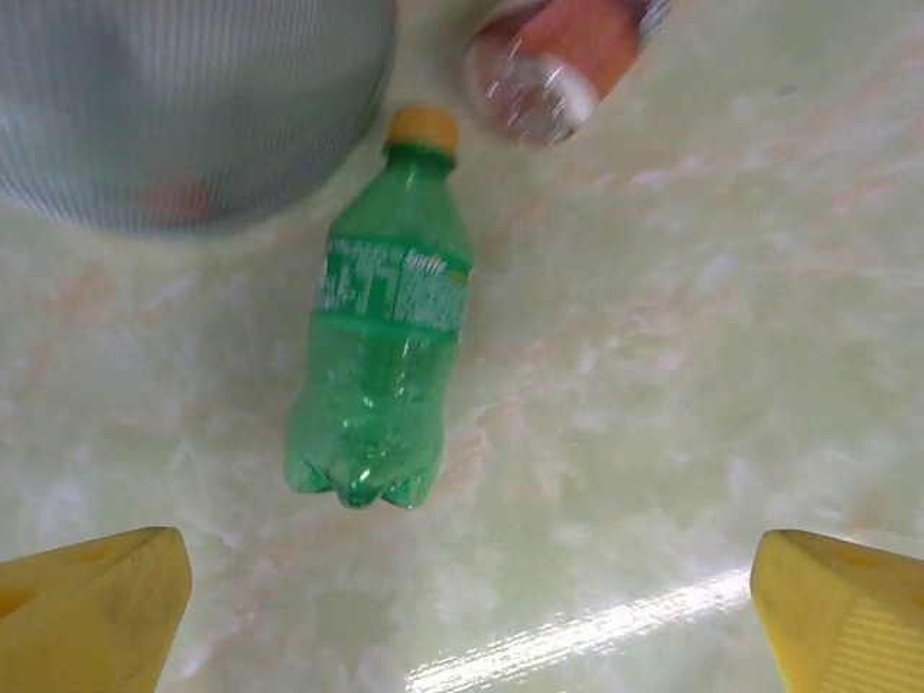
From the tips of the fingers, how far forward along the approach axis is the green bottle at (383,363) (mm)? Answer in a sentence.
In the pointing direction, the distance still to close between the jaws and the green bottle at (383,363) is 108 millimeters.
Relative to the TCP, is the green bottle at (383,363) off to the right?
No.
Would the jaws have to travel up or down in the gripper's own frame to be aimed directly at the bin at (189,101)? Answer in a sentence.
In gripper coordinates, the vertical direction toward the bin at (189,101) is up.
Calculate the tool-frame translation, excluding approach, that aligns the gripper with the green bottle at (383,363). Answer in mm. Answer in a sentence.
In the gripper's frame, pointing the fingers straight at the green bottle at (383,363) calls for a shift of 32 millimeters to the left and 33 millimeters down.
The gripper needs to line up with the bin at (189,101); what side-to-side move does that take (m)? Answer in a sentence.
Relative to the jaws, the side-to-side position of the bin at (189,101) is 0.09 meters to the left.
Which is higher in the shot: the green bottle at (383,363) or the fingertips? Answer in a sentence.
The green bottle at (383,363) is higher in the shot.
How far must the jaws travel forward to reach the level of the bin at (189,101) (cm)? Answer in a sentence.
The forward distance from the fingertips along the approach axis to the bin at (189,101) is 11 centimeters.
